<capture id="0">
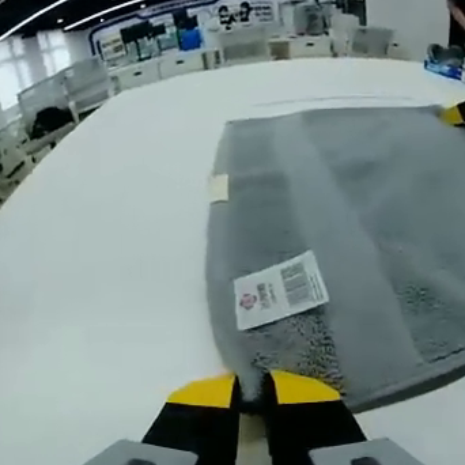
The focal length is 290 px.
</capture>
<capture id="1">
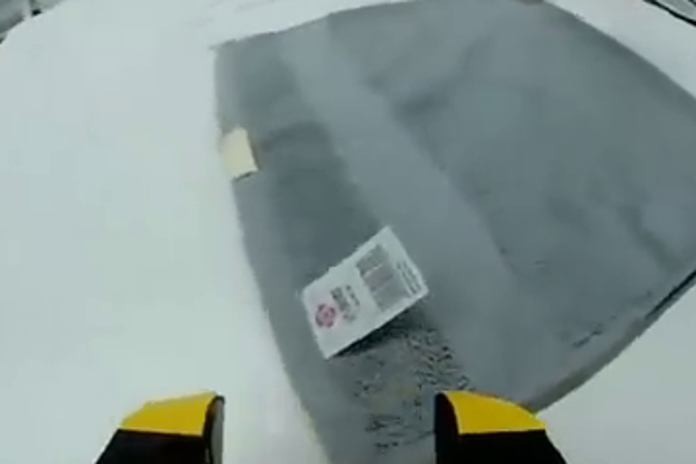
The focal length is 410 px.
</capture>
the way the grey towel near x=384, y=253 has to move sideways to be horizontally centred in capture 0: left.
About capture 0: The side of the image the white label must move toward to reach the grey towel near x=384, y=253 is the right.
